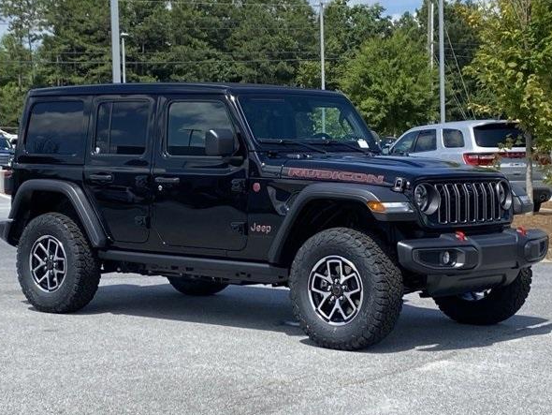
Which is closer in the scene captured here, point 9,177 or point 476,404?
point 476,404

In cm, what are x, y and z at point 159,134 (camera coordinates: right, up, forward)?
(-97, 61, 910)

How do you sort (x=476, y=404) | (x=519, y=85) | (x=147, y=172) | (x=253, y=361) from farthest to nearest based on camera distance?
(x=519, y=85)
(x=147, y=172)
(x=253, y=361)
(x=476, y=404)

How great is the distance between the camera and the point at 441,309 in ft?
30.1

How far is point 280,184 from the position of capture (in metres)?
8.21

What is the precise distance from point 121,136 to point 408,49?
42.4 meters

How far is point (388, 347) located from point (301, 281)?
2.63 feet

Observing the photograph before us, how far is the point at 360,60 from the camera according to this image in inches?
1992

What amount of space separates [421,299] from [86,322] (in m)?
3.26

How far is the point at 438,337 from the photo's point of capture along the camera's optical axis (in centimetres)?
842

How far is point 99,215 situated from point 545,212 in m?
12.4

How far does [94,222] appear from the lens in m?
9.33

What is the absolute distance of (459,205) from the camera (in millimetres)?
7878

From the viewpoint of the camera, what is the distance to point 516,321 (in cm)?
914

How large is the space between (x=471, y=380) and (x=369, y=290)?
1086mm

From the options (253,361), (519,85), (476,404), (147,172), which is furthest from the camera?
(519,85)

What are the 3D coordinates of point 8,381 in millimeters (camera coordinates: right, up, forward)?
(-1687, -1099, 6898)

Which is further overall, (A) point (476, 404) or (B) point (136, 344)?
(B) point (136, 344)

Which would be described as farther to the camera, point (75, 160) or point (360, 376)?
point (75, 160)

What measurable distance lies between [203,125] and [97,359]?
2253 millimetres

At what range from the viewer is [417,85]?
49.9 meters

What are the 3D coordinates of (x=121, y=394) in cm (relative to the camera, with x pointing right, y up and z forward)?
(-92, -111, 650)

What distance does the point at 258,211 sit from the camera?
27.3 feet
